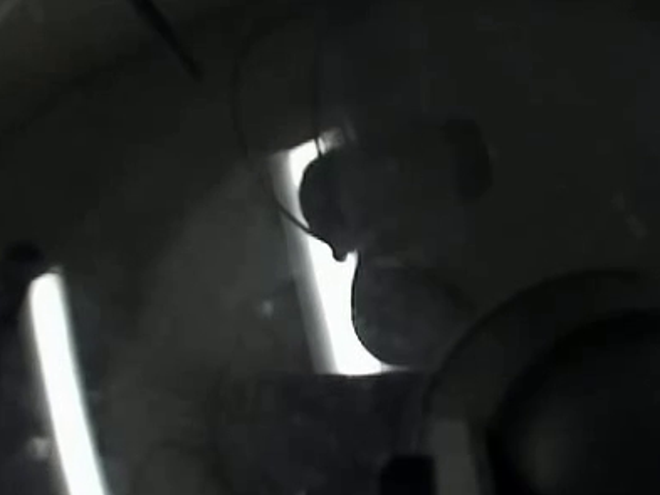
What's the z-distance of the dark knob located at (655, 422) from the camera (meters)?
The depth is 0.147 m.
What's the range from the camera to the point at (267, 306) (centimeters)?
That's 19.5 cm.
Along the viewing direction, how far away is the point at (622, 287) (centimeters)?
16.3 cm from the camera.
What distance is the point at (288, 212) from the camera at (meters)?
Maybe 0.198 m.
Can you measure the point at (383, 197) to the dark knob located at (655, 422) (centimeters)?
Best guess: 6.7 cm.
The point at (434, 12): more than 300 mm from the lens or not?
no
